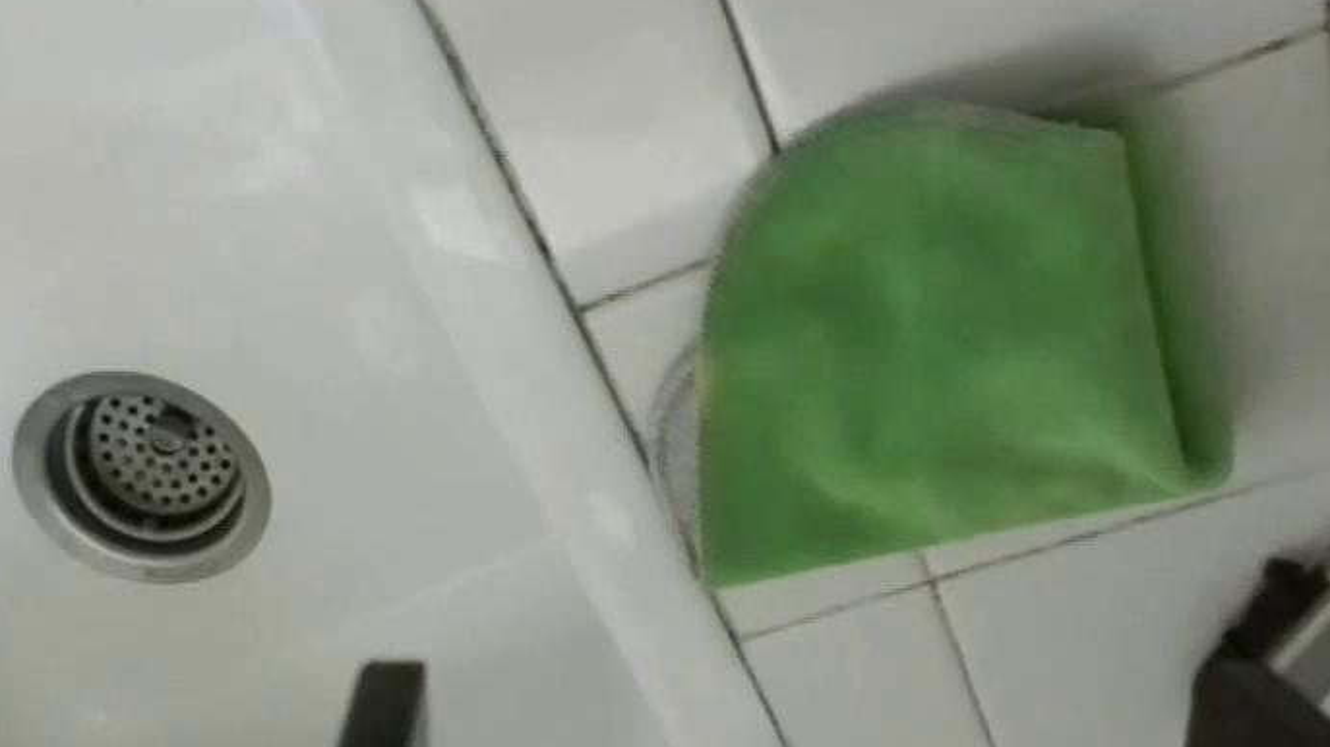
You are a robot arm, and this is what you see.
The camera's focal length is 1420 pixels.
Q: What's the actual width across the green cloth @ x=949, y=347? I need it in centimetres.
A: about 11.0 centimetres
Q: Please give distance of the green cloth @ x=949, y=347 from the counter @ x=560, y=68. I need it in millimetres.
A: about 104 millimetres
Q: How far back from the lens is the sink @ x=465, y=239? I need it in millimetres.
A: about 325 millimetres
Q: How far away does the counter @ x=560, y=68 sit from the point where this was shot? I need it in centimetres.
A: about 30.2 centimetres
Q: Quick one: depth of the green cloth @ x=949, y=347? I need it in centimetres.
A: about 31.3 centimetres
